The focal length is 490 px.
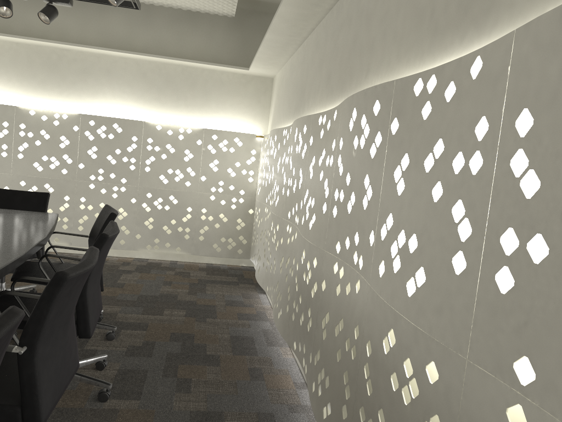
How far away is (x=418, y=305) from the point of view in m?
1.18

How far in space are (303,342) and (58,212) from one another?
335 cm

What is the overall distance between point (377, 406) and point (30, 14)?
4924 mm

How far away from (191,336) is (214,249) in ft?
6.78

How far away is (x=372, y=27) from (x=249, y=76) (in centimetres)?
322

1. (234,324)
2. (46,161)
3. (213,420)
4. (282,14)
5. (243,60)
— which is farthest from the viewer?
(243,60)

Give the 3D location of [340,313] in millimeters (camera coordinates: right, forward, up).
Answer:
(229, 1875, -394)

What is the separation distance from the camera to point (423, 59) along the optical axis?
4.87 ft

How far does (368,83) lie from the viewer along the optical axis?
199 centimetres

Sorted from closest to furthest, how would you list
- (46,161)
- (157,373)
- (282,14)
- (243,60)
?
(157,373), (282,14), (46,161), (243,60)

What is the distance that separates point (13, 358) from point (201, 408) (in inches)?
34.2

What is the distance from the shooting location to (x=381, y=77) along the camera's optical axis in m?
1.84

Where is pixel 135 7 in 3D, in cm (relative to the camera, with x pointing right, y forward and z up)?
(-99, 331, 138)

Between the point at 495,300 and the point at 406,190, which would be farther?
the point at 406,190

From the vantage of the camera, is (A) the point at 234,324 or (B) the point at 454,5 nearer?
(B) the point at 454,5

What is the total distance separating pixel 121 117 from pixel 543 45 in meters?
4.64

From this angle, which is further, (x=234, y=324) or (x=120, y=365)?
(x=234, y=324)

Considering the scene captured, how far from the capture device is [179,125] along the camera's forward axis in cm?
491

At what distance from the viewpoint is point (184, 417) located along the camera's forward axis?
208 cm

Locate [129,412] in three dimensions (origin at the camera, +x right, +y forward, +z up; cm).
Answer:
(-64, 207, -86)

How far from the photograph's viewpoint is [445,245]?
110 cm

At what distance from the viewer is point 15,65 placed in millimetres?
4727

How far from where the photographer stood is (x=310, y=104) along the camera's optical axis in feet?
10.1
